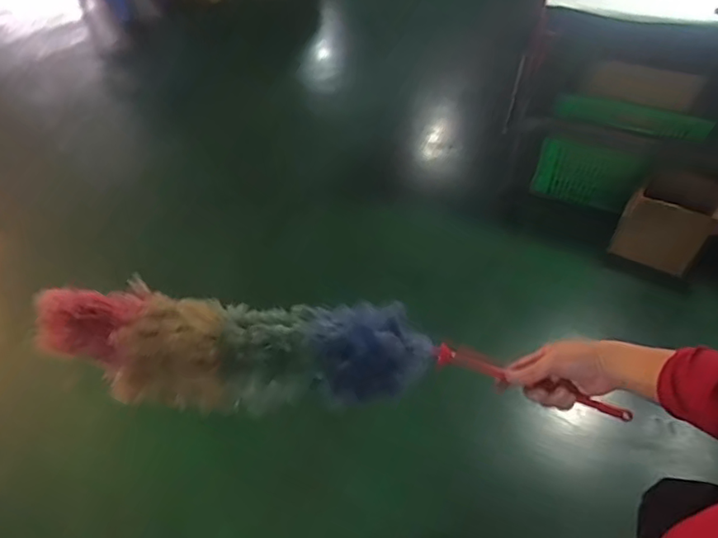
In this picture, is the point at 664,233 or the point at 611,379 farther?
the point at 664,233

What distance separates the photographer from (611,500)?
146.3cm

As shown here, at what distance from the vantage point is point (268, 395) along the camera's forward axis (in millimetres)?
596

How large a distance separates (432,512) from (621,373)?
1206 mm

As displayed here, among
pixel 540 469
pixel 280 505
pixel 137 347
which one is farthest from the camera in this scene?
pixel 280 505

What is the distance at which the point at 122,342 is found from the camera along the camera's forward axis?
549 mm

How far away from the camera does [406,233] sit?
226.0cm

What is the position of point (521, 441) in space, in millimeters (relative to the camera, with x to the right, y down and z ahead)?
(433, 458, 1489)

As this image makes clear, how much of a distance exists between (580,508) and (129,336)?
1378 mm

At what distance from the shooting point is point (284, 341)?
587mm

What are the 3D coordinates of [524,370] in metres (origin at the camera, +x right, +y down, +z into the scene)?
(0.187, 0.114, 0.632)

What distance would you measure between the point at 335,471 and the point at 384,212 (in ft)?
3.284

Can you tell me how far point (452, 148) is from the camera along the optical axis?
2315 millimetres

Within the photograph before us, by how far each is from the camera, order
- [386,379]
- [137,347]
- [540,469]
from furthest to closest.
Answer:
[540,469] → [386,379] → [137,347]

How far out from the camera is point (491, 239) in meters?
2.055

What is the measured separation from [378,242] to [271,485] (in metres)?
1.076

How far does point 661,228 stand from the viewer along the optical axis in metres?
1.742

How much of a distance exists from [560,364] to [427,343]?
0.491 feet

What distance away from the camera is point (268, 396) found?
596 mm

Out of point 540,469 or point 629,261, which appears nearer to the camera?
point 540,469

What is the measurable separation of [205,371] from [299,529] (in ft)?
4.178

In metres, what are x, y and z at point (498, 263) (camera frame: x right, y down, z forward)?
(0.509, -0.020, 2.039)

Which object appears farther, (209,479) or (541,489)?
(209,479)
